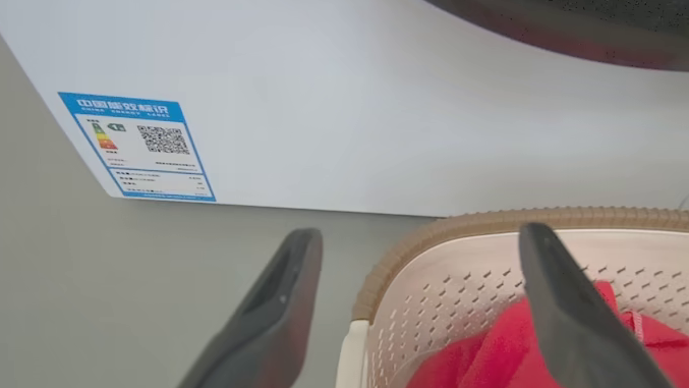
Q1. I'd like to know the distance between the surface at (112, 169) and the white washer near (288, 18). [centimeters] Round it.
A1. 21

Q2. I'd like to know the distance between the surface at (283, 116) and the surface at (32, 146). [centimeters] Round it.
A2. 28

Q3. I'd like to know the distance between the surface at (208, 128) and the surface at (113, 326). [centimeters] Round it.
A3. 16

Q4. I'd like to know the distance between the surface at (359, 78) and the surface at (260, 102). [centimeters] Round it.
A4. 7

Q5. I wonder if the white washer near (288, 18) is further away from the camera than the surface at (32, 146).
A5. nope

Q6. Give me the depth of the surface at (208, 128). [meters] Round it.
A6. 0.34

